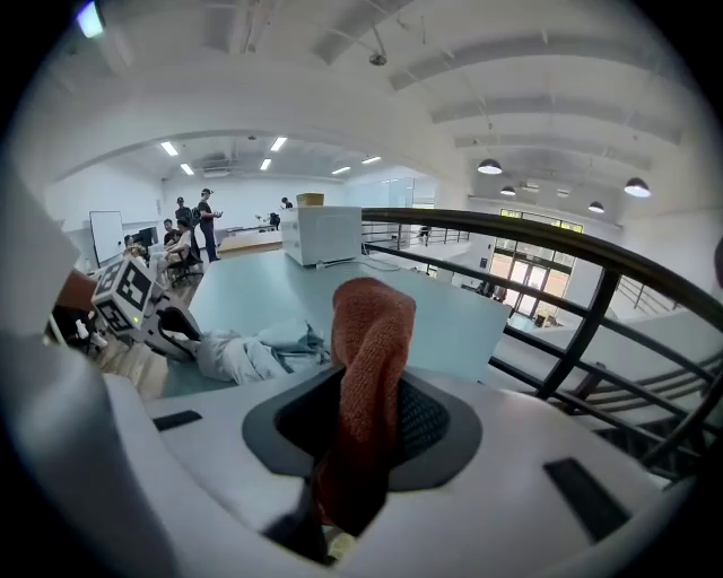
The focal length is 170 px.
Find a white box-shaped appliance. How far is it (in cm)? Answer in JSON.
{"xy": [321, 235], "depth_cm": 67.7}
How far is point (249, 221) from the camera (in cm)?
455.7
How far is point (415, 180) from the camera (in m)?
4.757
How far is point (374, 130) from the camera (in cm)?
247.9
